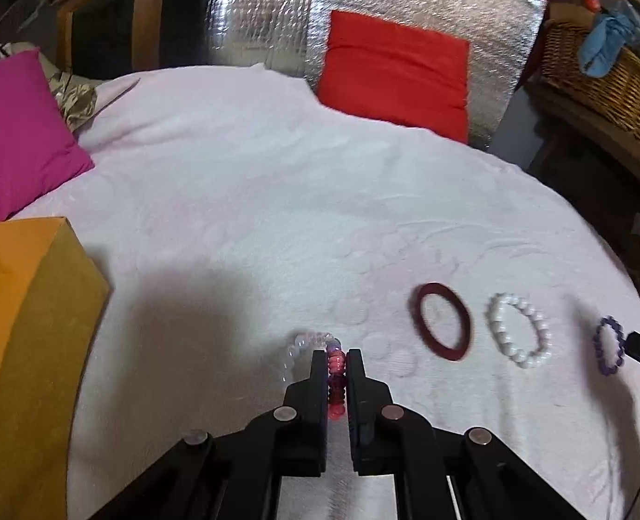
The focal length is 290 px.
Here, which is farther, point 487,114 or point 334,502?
point 487,114

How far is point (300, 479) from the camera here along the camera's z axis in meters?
0.103

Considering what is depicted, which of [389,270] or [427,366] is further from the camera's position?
[389,270]

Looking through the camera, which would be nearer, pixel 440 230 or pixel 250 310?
pixel 250 310

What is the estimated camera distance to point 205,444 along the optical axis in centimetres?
5.9

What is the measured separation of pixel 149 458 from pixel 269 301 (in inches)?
4.65

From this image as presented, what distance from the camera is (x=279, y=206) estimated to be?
0.239m

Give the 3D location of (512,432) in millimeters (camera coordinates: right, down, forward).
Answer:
(118, 103, 120)

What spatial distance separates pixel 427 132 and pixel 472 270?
368 mm

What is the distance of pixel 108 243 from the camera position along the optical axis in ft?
0.620

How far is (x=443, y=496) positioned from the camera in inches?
1.57

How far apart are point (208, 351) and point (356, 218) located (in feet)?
0.516

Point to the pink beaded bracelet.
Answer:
[336,386]

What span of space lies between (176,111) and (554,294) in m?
0.566

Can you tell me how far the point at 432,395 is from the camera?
0.457ft

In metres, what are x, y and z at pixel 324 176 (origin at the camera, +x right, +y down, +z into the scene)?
(0.005, -0.087, 0.289)

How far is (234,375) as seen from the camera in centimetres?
13.8

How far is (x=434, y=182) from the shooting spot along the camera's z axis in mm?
324
